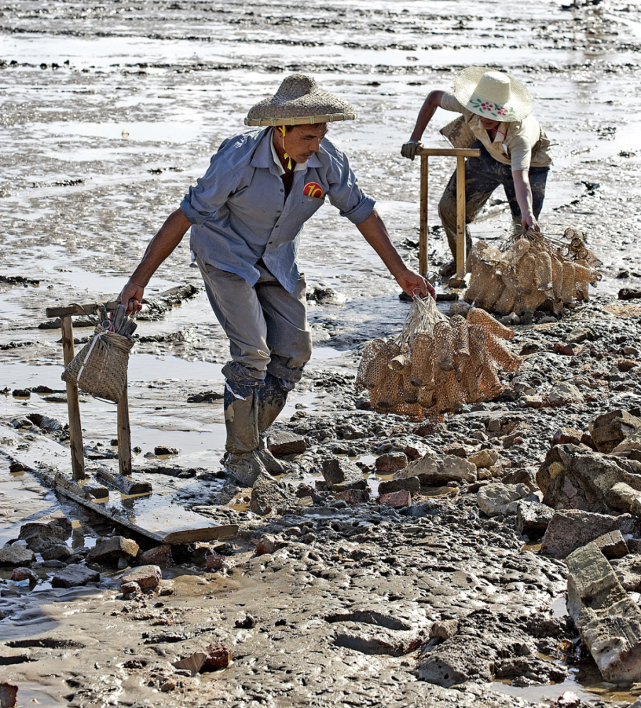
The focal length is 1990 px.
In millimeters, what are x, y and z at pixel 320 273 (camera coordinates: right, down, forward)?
(0, -669, 16609)

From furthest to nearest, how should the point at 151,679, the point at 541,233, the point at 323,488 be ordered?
the point at 541,233 → the point at 323,488 → the point at 151,679

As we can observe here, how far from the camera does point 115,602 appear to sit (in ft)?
23.5

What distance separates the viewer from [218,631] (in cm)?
663

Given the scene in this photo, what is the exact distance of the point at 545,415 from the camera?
10.8 m

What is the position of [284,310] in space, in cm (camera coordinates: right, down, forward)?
(-17, -21, 945)

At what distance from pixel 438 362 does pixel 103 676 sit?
15.9 ft

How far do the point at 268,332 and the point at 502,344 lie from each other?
2.30 meters

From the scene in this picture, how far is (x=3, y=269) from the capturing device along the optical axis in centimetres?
1600

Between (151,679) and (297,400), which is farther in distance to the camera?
(297,400)

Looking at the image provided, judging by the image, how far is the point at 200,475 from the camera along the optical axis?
9.61 meters

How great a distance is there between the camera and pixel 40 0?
65187mm

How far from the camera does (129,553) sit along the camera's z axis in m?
7.81

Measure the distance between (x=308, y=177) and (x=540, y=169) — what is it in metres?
6.53

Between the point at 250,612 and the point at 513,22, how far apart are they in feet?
191

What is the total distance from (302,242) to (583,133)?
11855mm

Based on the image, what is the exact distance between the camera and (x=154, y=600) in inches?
283

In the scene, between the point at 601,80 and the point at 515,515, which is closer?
the point at 515,515

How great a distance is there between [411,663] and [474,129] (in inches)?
333

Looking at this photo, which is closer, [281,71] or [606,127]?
[606,127]

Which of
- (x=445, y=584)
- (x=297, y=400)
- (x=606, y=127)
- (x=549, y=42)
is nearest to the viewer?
(x=445, y=584)

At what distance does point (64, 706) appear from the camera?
19.0 feet

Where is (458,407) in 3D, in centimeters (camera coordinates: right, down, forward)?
(77, 30, 1117)
